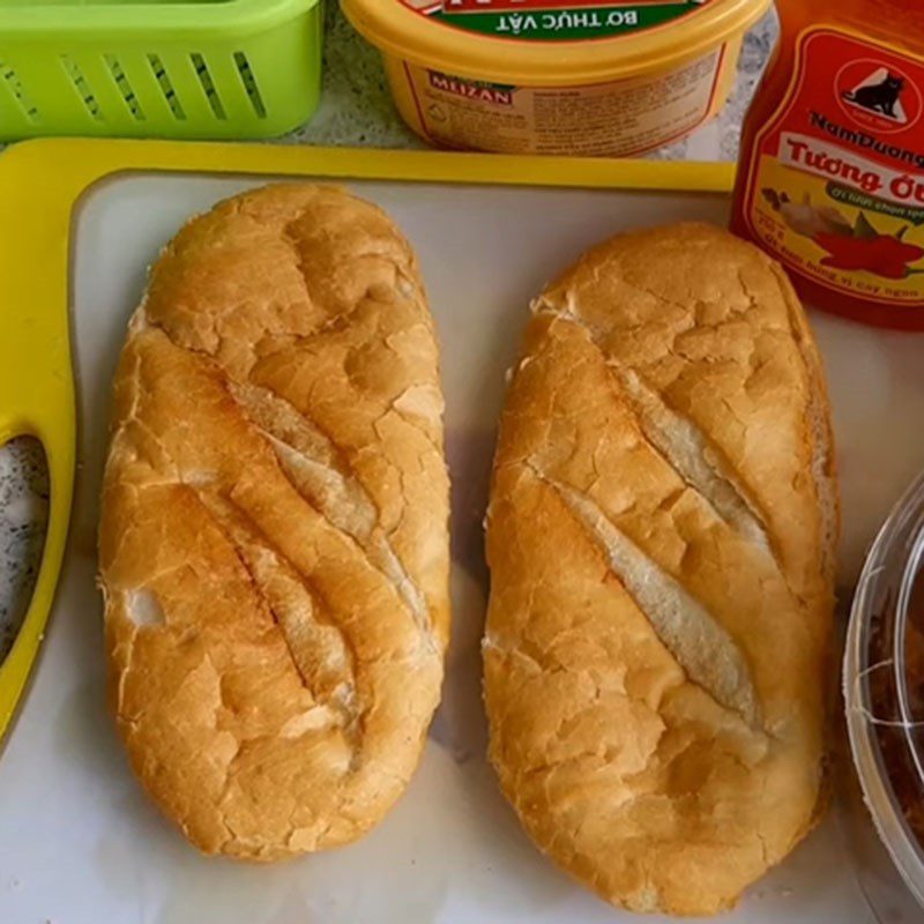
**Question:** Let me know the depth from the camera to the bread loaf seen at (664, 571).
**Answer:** 549 mm

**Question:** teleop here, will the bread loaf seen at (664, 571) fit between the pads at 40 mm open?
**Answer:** no

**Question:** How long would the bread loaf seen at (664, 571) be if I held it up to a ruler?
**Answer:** 180 mm

